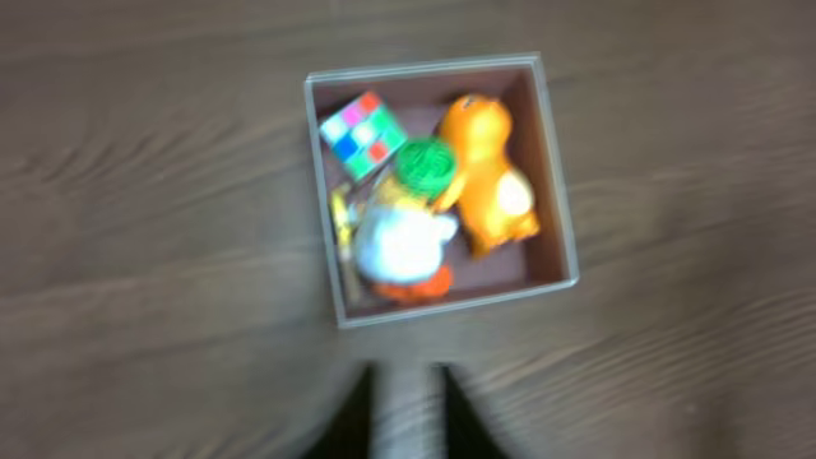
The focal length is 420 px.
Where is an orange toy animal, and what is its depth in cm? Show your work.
Position in the image: (491, 191)
Edges: (455, 102), (495, 245)
Size in the image = sqrt((495 - 455)^2 + (245 - 102)^2) = 148 px
Actual size ≈ 12.9 cm
Distance = focal length * actual size / size in the image = 420 * 12.9 / 148 = 36.6 cm
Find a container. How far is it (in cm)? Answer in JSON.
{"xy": [528, 268], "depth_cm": 41.7}
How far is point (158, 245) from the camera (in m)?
0.38
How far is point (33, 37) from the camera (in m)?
0.37
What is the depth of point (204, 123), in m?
0.39
